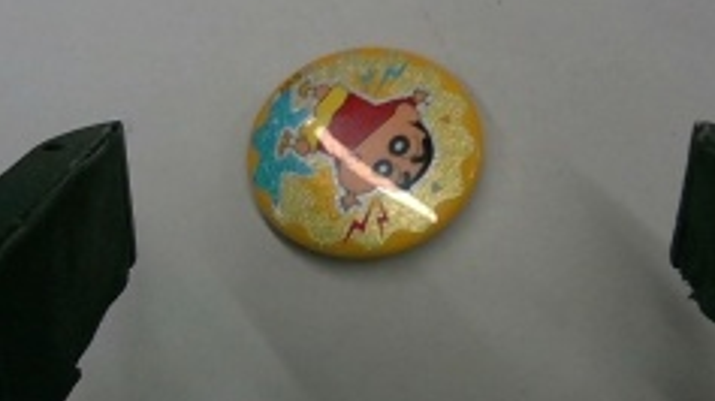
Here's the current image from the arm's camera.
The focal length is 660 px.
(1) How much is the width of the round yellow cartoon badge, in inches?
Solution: 1.7 inches
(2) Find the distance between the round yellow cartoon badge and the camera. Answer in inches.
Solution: 4.6 inches
